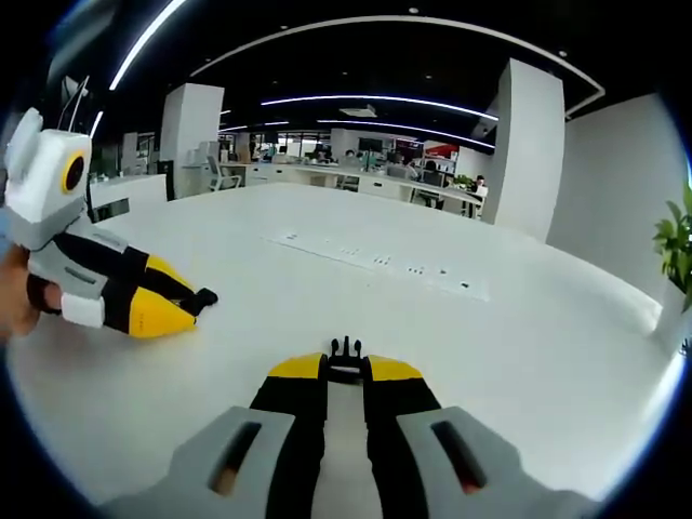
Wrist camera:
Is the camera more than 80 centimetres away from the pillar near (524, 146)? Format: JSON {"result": true}
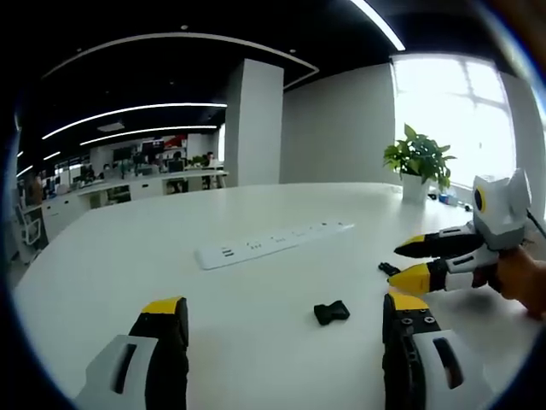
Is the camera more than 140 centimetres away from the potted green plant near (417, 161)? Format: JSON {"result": false}
